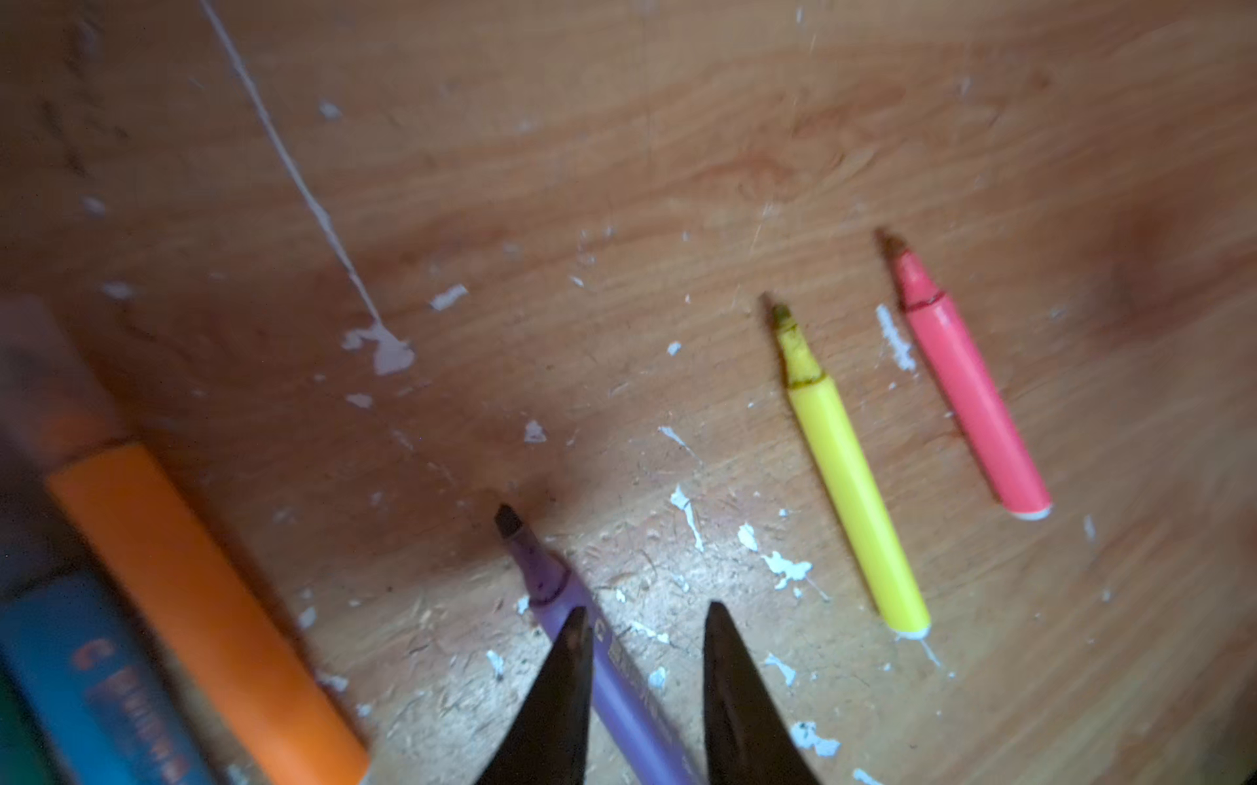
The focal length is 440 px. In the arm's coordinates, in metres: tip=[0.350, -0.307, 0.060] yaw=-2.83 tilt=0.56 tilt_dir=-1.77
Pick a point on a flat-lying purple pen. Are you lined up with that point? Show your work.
Flat-lying purple pen: pixel (544, 577)
Where the gripper would land: (592, 556)
Gap right in the image ≈ -0.015 m
Gap up in the image ≈ 0.000 m
Image right, in the arm's axes = (cos(yaw), sin(yaw)) = (cos(-2.83), sin(-2.83)) = (-0.952, -0.307)
Image up, in the arm's axes = (-sin(yaw), cos(yaw)) = (0.307, -0.952)
Move = gap right × image right + gap up × image up = -0.015 × (-0.952, -0.307) + 0.000 × (0.307, -0.952) = (0.014, 0.005) m
Target = tip + move = (0.350, -0.307) + (0.014, 0.005) = (0.364, -0.302) m
Length of the move = √(0.014² + 0.005²) = 0.015 m
Lined up (within 0.02 m)? 0.015 < 0.02, so yes
